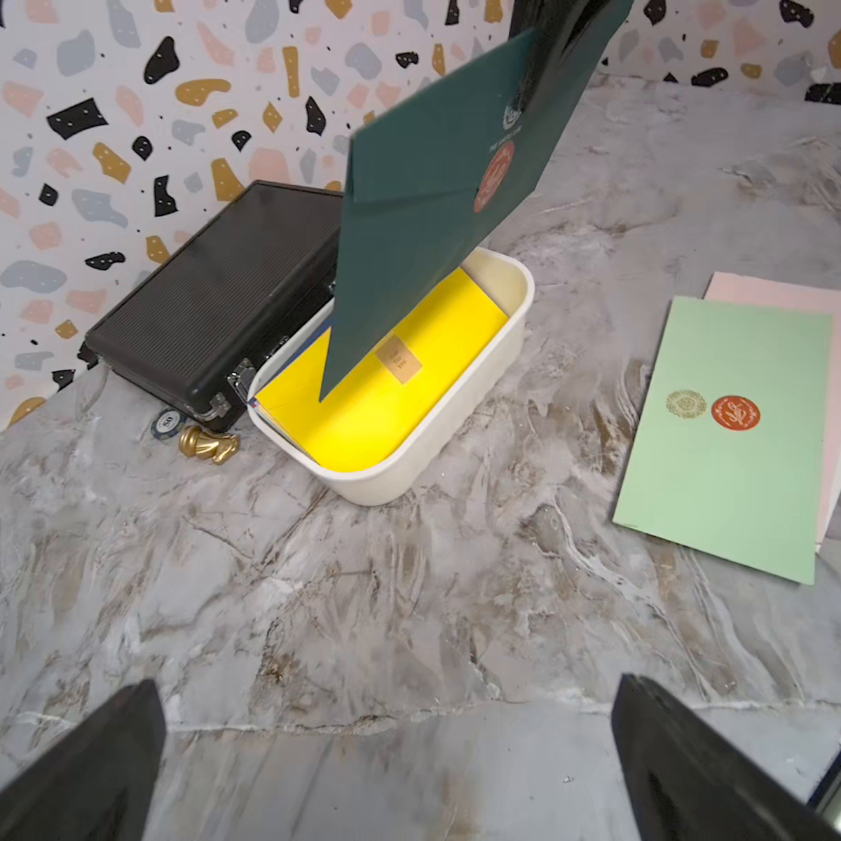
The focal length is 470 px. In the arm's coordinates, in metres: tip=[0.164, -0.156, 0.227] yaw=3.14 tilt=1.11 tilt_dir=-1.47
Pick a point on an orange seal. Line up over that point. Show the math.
Orange seal: at (735, 413)
Spot straight below the gripper: (469, 772)
Offset right in the image ≈ 0.217 m
Offset up in the image ≈ 0.202 m
Image right, in the arm's axes = (cos(yaw), sin(yaw)) = (cos(3.14), sin(3.14)) = (-1.000, 0.002)
Image up, in the arm's axes = (-sin(yaw), cos(yaw)) = (-0.002, -1.000)
Move = offset right × image right + offset up × image up = 0.217 × (-1.000, 0.002) + 0.202 × (-0.002, -1.000) = (-0.217, -0.202) m
Target = tip + move = (0.164, -0.156) + (-0.217, -0.202) = (-0.053, -0.358) m
Distance to move = √((-0.217)² + (-0.202)²) = 0.296 m
Lined up already (within 0.02 m)? 0.296 ≥ 0.02, so no
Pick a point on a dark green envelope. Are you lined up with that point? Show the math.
Dark green envelope: at (427, 202)
Spot straight below the gripper: (469, 772)
Offset right in the image ≈ 0.018 m, after correcting for the viewing angle (in raw pixels, the point is left of the landing spot)
Offset up in the image ≈ 0.161 m
Image right, in the arm's axes = (cos(yaw), sin(yaw)) = (cos(3.14), sin(3.14)) = (-1.000, 0.002)
Image up, in the arm's axes = (-sin(yaw), cos(yaw)) = (-0.002, -1.000)
Move = offset right × image right + offset up × image up = 0.018 × (-1.000, 0.002) + 0.161 × (-0.002, -1.000) = (-0.018, -0.161) m
Target = tip + move = (0.164, -0.156) + (-0.018, -0.161) = (0.146, -0.317) m
Distance to move = √((-0.018)² + (-0.161)²) = 0.162 m
Lined up (within 0.02 m)? 0.162 ≥ 0.02, so no
